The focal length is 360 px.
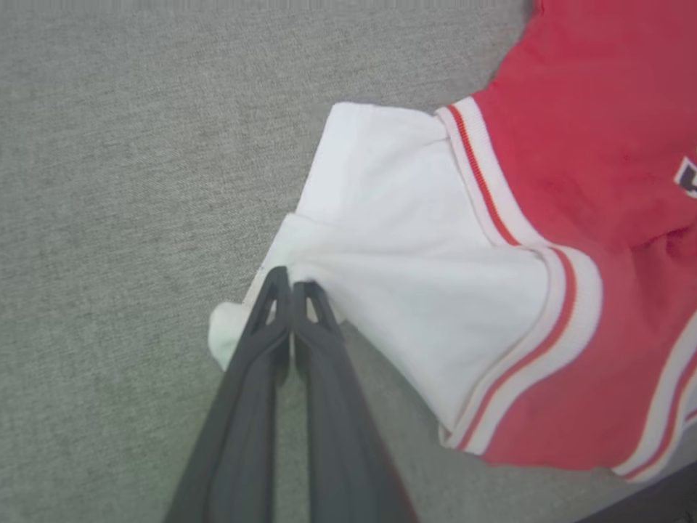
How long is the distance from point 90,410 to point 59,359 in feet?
0.070

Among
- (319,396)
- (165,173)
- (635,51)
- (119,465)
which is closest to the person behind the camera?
(319,396)

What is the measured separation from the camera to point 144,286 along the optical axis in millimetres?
123

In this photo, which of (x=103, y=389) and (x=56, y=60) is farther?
(x=56, y=60)

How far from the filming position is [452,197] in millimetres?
144

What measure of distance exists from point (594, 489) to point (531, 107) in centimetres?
15.1

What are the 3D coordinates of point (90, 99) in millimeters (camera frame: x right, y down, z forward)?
(-116, -73, 143)

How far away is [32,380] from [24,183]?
79 millimetres

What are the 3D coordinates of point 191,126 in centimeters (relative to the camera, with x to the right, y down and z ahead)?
(-6.7, -5.8, 14.4)

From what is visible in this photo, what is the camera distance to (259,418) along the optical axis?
6.1 cm

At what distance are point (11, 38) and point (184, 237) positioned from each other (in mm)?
154

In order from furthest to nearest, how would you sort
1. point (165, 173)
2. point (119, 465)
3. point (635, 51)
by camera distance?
1. point (635, 51)
2. point (165, 173)
3. point (119, 465)

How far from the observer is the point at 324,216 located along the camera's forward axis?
135mm

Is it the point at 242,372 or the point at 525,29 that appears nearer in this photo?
the point at 242,372

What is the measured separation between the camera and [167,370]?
0.386ft

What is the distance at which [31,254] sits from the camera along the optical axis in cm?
12.0

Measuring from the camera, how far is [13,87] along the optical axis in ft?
0.467

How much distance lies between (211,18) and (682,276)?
233mm

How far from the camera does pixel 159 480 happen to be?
10.9cm

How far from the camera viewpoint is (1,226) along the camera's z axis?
4.80 inches

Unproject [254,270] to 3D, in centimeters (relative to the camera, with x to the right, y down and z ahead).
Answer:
(-3.5, 0.3, 13.1)

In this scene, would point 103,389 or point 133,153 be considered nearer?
point 103,389

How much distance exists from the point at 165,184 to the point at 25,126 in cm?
7.4
